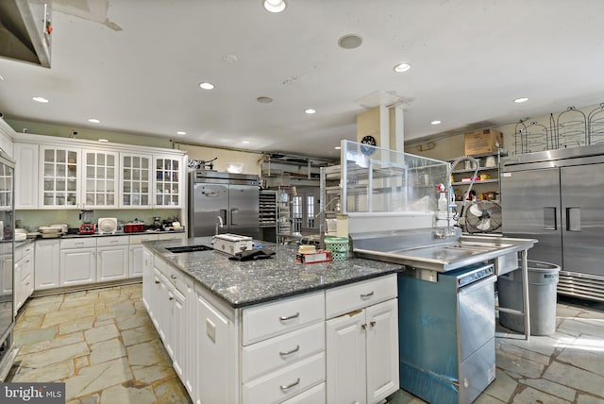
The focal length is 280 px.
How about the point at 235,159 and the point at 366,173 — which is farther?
the point at 235,159

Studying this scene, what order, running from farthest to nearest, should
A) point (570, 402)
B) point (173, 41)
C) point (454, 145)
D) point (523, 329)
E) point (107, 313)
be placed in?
point (454, 145), point (107, 313), point (523, 329), point (173, 41), point (570, 402)

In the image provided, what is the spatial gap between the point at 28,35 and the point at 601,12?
11.3 feet

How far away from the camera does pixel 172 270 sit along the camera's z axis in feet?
6.92

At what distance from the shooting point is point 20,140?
13.5ft

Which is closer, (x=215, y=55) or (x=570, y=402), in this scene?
(x=570, y=402)

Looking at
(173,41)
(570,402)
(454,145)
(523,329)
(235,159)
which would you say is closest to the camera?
(570,402)

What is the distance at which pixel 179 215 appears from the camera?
18.6 feet

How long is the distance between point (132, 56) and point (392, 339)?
10.2ft

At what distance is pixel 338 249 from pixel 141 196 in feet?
14.6

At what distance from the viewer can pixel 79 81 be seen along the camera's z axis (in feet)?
9.89

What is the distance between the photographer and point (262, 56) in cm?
258

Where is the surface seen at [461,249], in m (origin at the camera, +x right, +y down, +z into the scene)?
(1.50, 0.45, 2.68)

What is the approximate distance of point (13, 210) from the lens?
7.67ft

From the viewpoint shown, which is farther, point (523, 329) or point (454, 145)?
point (454, 145)

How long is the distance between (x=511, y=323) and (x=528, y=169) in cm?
228

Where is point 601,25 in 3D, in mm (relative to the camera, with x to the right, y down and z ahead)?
(2295, -1355, 2172)

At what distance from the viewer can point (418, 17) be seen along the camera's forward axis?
6.76 feet

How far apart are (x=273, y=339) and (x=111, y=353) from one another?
2.07m

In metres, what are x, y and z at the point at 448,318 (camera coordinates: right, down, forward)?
(0.88, 0.70, 1.71)

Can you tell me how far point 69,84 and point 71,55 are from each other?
766mm

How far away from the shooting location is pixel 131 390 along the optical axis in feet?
6.53

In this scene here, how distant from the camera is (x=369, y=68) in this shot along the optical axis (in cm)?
280
